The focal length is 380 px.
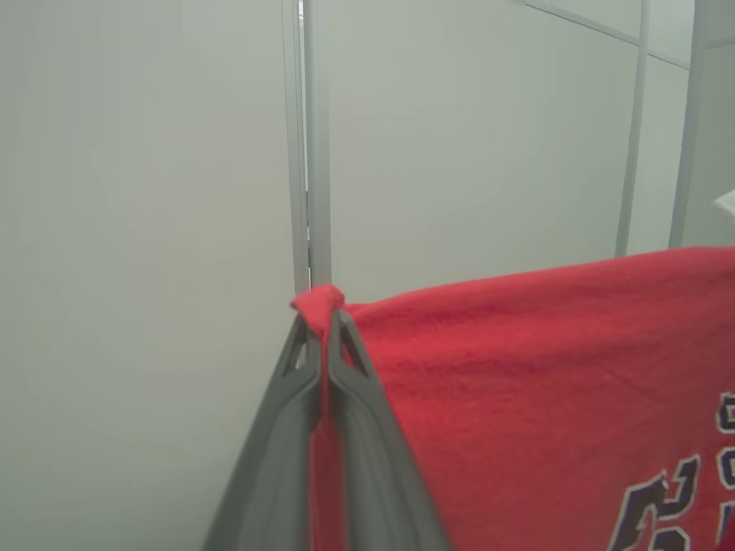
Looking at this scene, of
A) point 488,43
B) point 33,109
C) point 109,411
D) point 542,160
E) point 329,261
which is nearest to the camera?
point 33,109

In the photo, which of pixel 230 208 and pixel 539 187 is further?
pixel 539 187

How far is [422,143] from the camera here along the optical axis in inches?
30.04

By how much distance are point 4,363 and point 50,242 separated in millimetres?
162

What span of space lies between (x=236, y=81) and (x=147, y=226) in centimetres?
24.8

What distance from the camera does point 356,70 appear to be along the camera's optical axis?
0.658m

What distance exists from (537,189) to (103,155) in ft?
2.950

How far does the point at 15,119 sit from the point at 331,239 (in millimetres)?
462

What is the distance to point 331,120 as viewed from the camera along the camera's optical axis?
2.116ft

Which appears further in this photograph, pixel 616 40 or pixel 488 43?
pixel 616 40

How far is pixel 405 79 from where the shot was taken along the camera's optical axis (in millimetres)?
718

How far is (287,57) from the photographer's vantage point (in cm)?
58.5

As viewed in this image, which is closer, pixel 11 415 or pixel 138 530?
pixel 11 415

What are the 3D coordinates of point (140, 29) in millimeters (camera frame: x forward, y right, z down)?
(459, -290, -318)

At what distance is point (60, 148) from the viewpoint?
426 mm

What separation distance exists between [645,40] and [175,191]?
1.190 metres

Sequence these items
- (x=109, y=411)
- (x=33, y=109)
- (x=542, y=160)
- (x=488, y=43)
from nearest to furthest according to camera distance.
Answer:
(x=33, y=109) < (x=109, y=411) < (x=488, y=43) < (x=542, y=160)

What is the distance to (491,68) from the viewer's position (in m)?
0.821

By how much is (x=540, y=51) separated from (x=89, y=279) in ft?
3.187

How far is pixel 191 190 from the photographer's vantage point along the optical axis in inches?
20.69

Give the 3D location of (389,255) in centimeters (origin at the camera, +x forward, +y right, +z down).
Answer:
(75.5, 4.2, -3.7)

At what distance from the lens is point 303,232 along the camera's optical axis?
0.646 m

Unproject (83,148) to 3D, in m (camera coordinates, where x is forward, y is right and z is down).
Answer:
(0.441, -0.357, -0.161)
